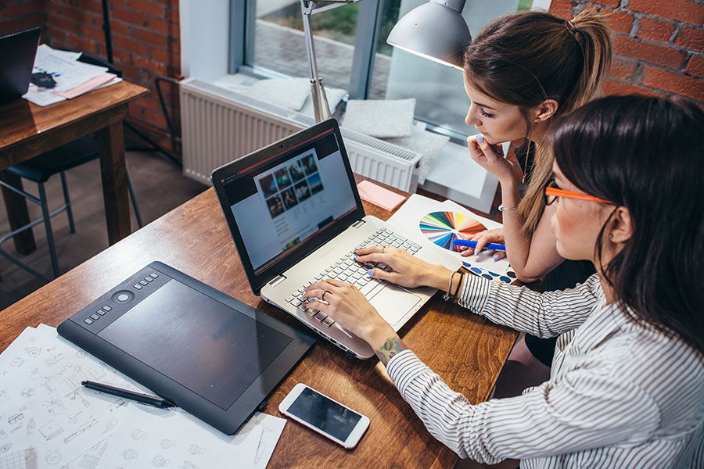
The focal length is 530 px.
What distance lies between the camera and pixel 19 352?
871mm

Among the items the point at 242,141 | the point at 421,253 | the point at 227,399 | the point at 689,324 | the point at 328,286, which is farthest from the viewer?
the point at 242,141

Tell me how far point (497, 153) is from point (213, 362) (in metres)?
0.86

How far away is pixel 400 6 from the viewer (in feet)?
7.54

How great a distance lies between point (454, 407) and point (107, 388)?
546mm

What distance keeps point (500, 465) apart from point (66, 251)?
2.03m

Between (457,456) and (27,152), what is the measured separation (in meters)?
1.50

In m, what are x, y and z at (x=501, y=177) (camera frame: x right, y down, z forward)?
(0.38, -0.15, 1.33)

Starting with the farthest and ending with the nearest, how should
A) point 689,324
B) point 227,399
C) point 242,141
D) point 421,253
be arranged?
1. point 242,141
2. point 421,253
3. point 227,399
4. point 689,324

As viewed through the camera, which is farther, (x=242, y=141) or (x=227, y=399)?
(x=242, y=141)

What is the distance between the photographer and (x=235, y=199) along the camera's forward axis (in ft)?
3.22

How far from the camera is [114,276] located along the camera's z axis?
1055 millimetres

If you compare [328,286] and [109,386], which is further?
[328,286]

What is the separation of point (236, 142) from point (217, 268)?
59.9 inches

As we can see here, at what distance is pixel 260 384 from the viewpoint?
34.0 inches

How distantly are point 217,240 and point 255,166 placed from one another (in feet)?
0.90

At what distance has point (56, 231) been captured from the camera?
243cm

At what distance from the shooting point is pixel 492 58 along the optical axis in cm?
113

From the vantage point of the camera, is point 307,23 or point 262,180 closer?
point 262,180

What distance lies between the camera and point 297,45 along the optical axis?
2.77 metres

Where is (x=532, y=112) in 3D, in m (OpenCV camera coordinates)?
(0.41, -0.28, 1.20)

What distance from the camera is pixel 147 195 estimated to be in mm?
2744

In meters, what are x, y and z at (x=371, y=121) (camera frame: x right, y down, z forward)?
(0.09, -0.51, 2.35)
